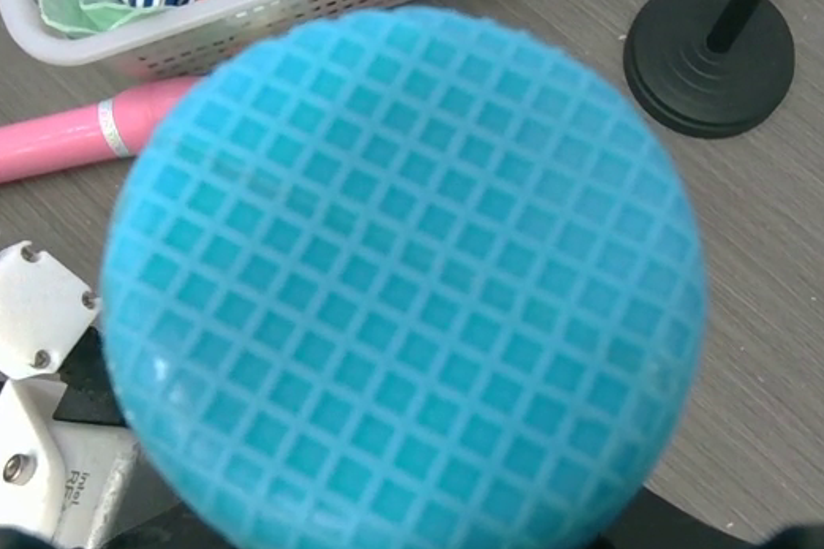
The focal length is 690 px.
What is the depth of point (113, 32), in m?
0.35
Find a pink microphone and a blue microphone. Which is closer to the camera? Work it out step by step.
Pink microphone: pixel (81, 136), depth ≈ 41.7 cm
Blue microphone: pixel (404, 263), depth ≈ 6.5 cm
Depths: 6.5 < 41.7
Answer: blue microphone
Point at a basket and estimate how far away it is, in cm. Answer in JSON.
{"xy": [179, 41], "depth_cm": 38.8}
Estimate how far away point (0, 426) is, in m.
0.13
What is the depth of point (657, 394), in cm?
6.6
